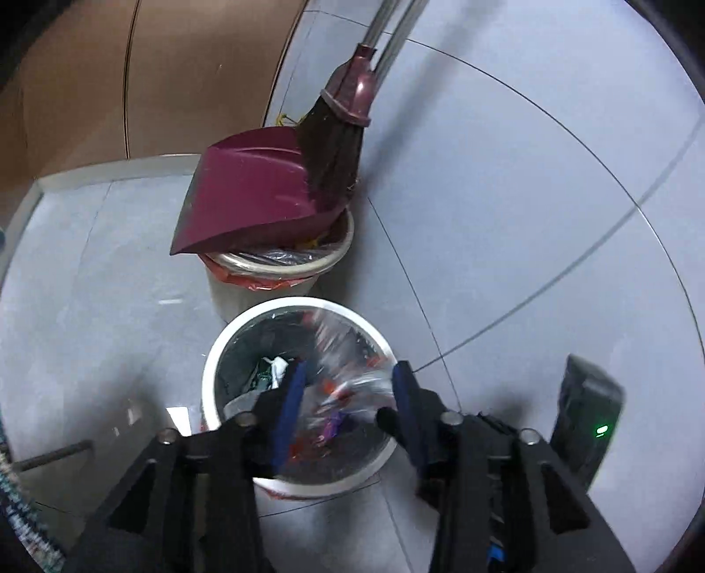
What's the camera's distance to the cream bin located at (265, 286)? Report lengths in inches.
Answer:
about 13.7 in
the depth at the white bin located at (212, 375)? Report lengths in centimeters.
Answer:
about 25.7 cm
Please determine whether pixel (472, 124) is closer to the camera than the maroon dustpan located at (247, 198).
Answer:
yes
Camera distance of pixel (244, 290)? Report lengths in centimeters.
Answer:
about 39.9 cm
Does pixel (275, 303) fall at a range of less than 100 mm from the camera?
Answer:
no
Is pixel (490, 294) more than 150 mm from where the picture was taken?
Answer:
yes
